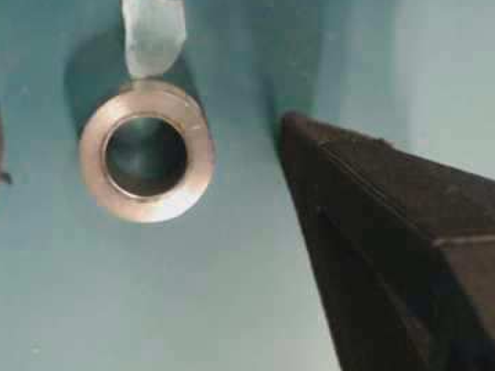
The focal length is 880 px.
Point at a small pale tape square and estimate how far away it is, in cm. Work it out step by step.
Pixel: (154, 28)
Edge pixels: (124, 31), (186, 26)
Span in the image = sqrt((186 - 124)^2 + (31 - 26)^2) = 62 px
Real span: about 1.2 cm
Distance = focal length * real span / span in the image = 880 * 1.2 / 62 = 17.0 cm
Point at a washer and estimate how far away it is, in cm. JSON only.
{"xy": [147, 150], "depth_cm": 17.3}
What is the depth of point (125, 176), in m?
0.172
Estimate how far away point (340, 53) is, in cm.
16.9
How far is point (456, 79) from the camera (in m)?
0.170
